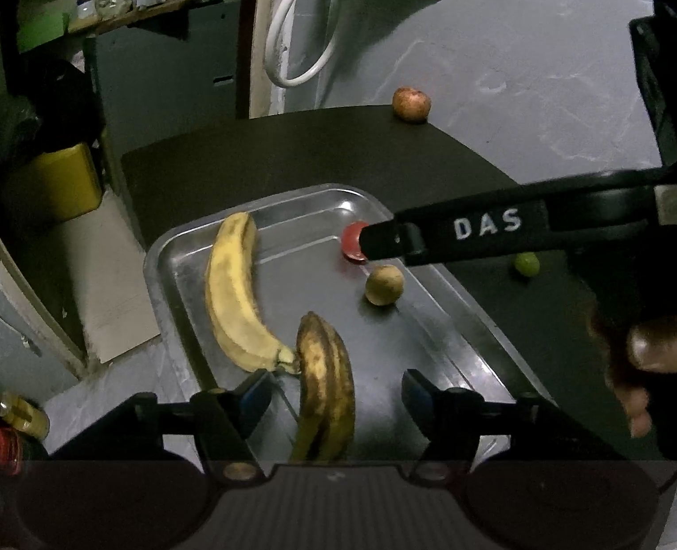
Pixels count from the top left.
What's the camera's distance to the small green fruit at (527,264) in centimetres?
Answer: Roughly 28.1 centimeters.
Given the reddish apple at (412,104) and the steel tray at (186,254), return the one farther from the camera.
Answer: I'd go with the reddish apple.
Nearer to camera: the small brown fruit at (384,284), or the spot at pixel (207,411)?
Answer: Going with the spot at pixel (207,411).
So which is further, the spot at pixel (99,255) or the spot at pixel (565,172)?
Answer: The spot at pixel (99,255) is the farther one.
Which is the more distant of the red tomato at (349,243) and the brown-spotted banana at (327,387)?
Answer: The more distant is the red tomato.
